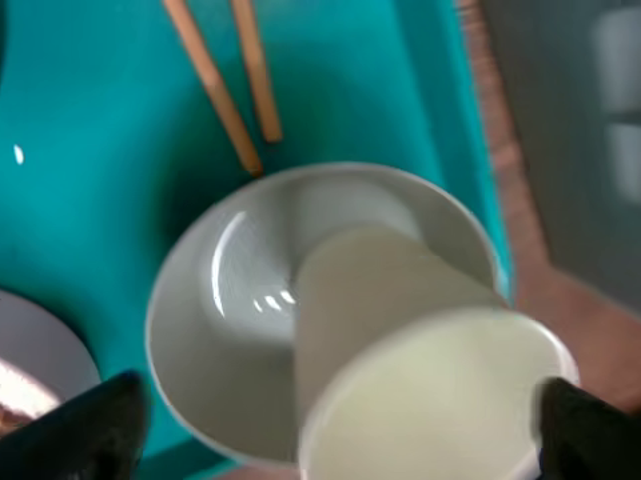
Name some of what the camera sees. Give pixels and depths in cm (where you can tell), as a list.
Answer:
- small white cup [417,367]
- empty pale round bowl [217,286]: 17.8 cm

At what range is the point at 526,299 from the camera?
21.2cm

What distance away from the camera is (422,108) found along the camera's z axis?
16.6cm

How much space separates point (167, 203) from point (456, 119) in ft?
0.373

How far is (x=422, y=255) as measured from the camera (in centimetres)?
13.9

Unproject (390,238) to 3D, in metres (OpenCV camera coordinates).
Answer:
(0.026, -0.001, 0.160)

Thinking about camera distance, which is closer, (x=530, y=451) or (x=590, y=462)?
(x=590, y=462)

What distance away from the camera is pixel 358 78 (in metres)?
0.158

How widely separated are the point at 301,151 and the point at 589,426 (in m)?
0.126

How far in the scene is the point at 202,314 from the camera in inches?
6.88

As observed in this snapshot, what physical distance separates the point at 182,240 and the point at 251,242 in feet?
0.086

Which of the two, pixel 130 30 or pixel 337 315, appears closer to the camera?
pixel 337 315

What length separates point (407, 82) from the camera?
6.36 inches

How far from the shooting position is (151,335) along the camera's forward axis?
0.151 meters

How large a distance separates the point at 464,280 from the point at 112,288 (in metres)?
0.136

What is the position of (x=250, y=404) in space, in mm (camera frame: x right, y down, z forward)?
(-27, 64, 170)

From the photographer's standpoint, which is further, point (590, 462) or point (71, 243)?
point (71, 243)

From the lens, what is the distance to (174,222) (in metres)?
0.170
